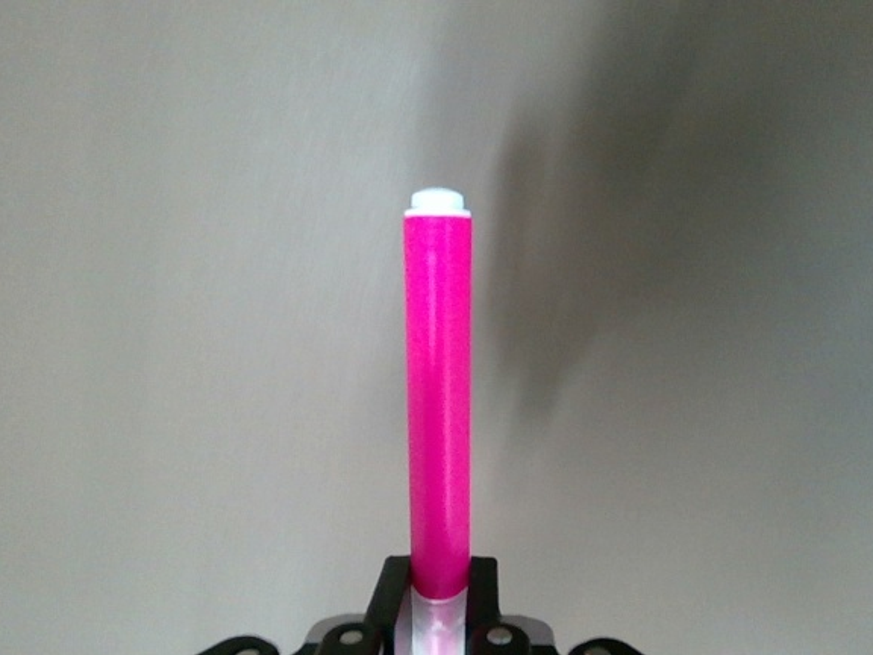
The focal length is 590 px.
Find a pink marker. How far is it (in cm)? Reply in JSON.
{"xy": [435, 220], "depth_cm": 11.8}
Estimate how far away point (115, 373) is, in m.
0.238
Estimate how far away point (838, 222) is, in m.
0.206
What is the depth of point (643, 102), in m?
0.195
